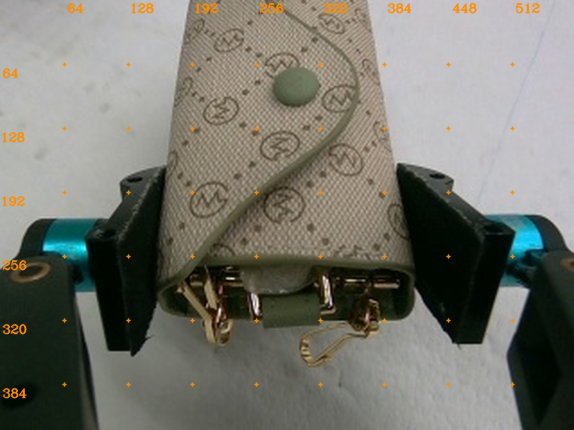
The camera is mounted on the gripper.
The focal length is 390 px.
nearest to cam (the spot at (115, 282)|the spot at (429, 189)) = spot at (115, 282)
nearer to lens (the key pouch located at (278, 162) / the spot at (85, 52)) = key pouch located at (278, 162)
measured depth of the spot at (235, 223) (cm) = 8.7
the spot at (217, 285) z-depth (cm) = 8.9
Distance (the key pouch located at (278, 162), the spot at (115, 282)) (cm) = 4.4
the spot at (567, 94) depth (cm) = 18.2
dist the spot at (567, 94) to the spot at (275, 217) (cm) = 16.6
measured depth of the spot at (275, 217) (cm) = 8.8
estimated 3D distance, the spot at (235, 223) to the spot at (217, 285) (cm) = 1.5
